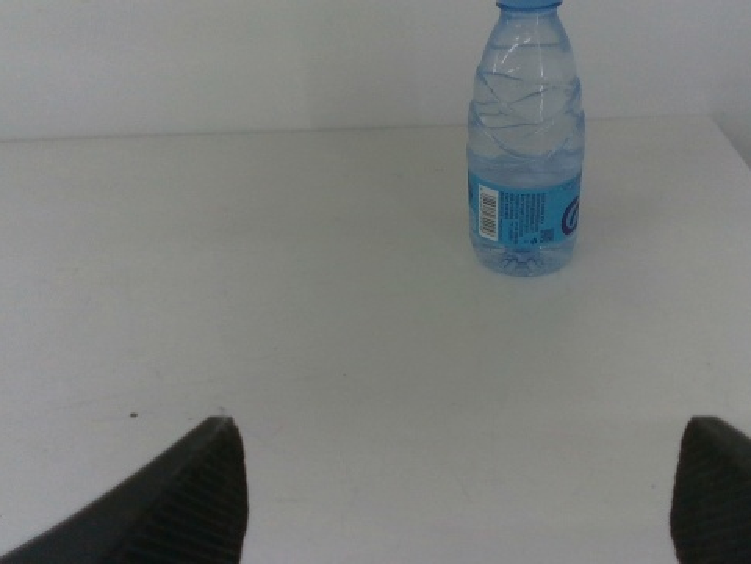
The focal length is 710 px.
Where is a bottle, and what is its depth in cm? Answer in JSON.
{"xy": [524, 116], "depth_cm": 36.4}
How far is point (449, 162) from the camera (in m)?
0.559
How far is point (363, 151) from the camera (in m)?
0.581
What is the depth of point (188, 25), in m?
0.581
